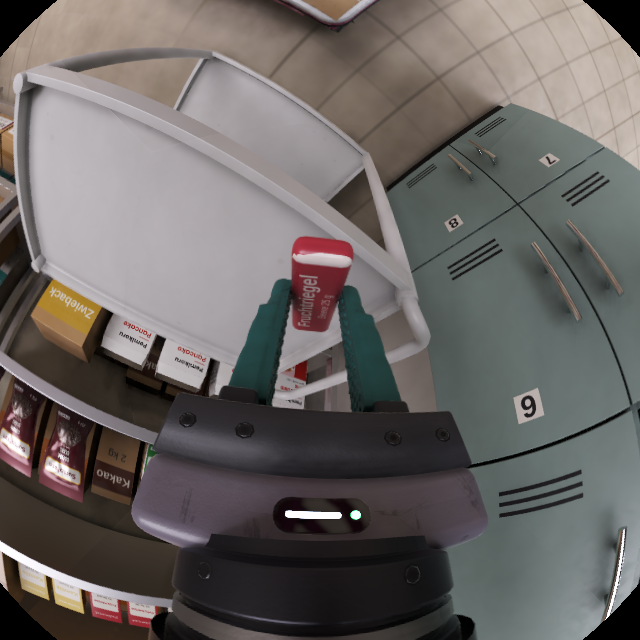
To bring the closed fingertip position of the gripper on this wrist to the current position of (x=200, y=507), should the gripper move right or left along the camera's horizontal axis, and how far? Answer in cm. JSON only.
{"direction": "left", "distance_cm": 2.0}

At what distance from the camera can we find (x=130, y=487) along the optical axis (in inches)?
18.39

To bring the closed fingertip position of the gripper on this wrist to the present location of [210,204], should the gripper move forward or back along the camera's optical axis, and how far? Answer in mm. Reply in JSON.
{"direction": "forward", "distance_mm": 75}

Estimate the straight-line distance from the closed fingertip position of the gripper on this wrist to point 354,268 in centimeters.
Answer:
16.4

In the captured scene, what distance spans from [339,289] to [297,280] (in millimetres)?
25

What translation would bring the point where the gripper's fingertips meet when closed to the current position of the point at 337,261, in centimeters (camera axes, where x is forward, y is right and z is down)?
(-4.8, 1.1, -1.0)

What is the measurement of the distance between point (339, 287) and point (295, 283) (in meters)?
0.025

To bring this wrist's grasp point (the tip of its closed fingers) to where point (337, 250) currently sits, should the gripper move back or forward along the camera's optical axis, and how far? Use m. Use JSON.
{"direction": "back", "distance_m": 0.049}

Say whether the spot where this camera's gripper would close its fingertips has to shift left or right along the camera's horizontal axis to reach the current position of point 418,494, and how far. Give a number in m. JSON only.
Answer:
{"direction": "right", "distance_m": 0.025}

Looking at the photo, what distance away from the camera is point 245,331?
1.495 feet

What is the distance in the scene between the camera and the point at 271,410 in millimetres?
61

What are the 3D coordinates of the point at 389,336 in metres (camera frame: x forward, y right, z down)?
(0.972, 0.278, 0.066)

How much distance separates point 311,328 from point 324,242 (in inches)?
3.84

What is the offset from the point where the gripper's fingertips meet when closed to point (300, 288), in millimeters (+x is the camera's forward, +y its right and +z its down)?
(-23, -8, 0)

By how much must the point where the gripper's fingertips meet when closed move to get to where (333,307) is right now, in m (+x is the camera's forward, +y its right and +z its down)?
(0.000, 0.012, 0.010)

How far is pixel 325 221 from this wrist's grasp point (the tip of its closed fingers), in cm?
10.7

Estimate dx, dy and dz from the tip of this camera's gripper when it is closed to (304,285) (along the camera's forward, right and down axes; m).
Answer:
(-0.026, -0.006, -0.002)

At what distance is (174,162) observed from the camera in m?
0.195

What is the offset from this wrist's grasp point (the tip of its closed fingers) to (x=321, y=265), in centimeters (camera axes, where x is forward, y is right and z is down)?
(-4.6, 0.4, -0.9)

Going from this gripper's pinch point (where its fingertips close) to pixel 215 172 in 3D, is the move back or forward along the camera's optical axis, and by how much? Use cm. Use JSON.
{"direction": "forward", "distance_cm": 4.4}
